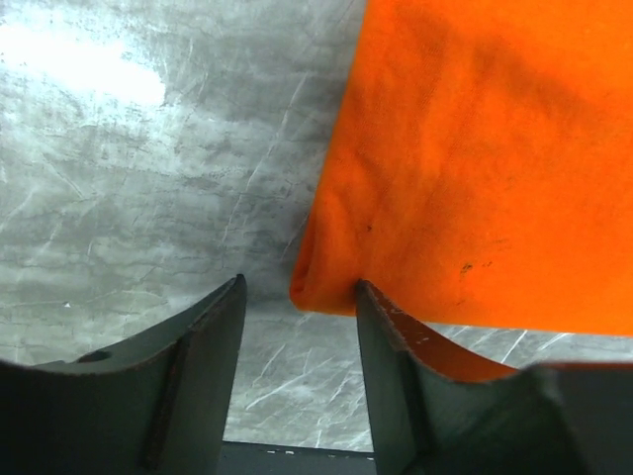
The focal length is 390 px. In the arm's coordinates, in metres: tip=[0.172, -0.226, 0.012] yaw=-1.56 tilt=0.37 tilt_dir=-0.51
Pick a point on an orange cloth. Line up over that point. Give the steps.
Orange cloth: pixel (476, 190)
Going straight down, the gripper lands at: (299, 286)
Offset right in the image ≈ 0.060 m
Offset up in the image ≈ 0.038 m
Image right, in the arm's axes = (cos(yaw), sin(yaw)) = (cos(-1.56), sin(-1.56)) = (0.011, -1.000)
Image up, in the arm's axes = (-sin(yaw), cos(yaw)) = (1.000, 0.011)
Move = offset right × image right + offset up × image up = 0.060 × (0.011, -1.000) + 0.038 × (1.000, 0.011) = (0.039, -0.060) m
Goal = tip + move = (0.172, -0.226) + (0.039, -0.060) = (0.211, -0.286) m
Length of the move = √(0.039² + (-0.060)²) = 0.072 m
Lined up to begin with (within 0.02 m)? 0.072 ≥ 0.02, so no
